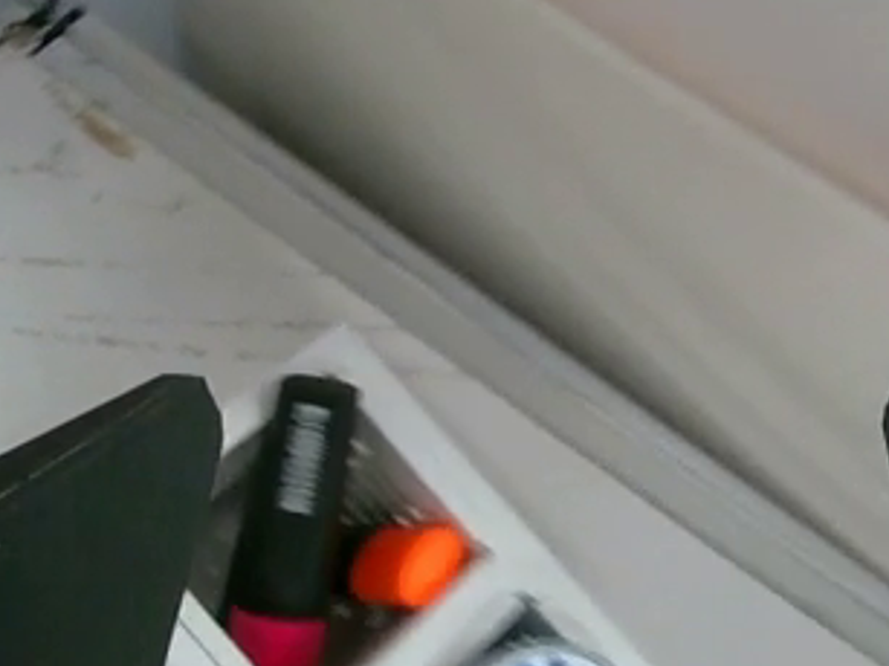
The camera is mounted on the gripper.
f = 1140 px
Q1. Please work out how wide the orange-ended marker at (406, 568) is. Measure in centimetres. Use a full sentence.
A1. The breadth of the orange-ended marker at (406, 568) is about 2.4 centimetres.

